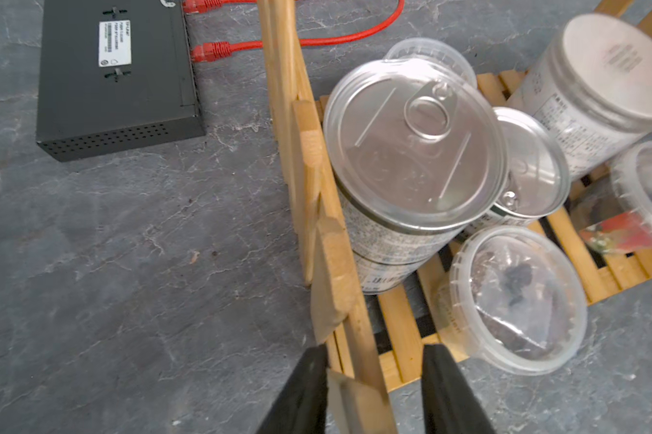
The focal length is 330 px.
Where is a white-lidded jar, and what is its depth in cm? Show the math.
Position in the image: (600, 90)
Opposite edges: (553, 40), (640, 138)
Span in pixels = sqrt((640 - 553)**2 + (138 - 40)**2) = 131 px
Actual span ~ 7.8 cm
Distance from the camera = focal length * actual span / span in pixels = 330 * 7.8 / 131 = 19.6 cm
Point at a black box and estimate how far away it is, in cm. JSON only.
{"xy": [119, 100], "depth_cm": 23.7}
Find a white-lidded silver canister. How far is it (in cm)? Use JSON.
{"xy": [415, 141], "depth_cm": 13.2}
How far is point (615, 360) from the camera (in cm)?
24.8
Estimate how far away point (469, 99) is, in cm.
14.2
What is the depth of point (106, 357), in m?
0.19
